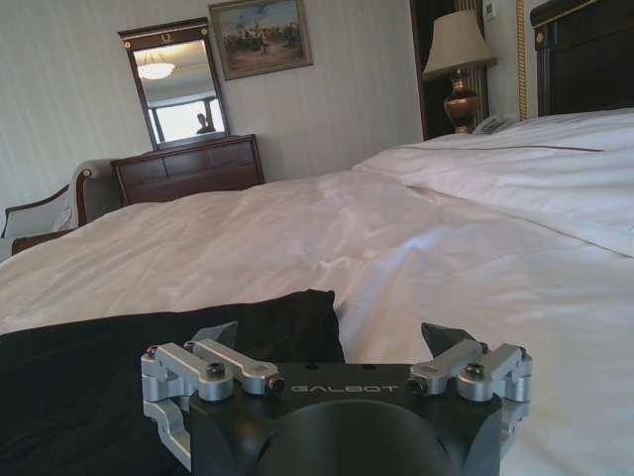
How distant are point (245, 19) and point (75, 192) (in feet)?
6.560

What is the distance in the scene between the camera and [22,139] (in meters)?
3.356

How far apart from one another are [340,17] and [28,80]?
2.727 metres

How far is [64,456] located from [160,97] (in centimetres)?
360.6

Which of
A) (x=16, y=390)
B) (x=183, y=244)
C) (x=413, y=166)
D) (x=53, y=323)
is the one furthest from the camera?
(x=413, y=166)

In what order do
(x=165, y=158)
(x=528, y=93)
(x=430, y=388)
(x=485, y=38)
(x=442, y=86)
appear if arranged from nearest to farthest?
(x=430, y=388), (x=528, y=93), (x=485, y=38), (x=165, y=158), (x=442, y=86)

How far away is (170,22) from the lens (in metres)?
3.262

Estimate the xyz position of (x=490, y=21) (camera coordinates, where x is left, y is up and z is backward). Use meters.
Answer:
(-1.072, 1.334, -2.326)

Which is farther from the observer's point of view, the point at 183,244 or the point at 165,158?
the point at 165,158

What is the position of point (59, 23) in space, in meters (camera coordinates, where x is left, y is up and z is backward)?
(2.094, 1.806, -3.174)

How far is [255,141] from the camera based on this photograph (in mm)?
3130

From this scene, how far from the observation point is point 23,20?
3.141m

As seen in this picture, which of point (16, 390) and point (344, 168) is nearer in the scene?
point (16, 390)

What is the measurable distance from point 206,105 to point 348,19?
1471 mm

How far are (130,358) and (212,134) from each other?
11.101ft

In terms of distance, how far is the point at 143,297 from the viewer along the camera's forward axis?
54.5 cm

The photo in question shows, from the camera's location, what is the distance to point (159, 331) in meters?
0.426

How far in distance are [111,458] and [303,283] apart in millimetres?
322

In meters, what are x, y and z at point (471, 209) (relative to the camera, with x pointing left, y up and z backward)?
(-0.312, 0.064, -0.768)

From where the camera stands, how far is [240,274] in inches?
23.42

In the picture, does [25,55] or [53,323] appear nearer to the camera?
[53,323]

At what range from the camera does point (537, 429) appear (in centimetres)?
24.2

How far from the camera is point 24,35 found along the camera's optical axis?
3.168 meters
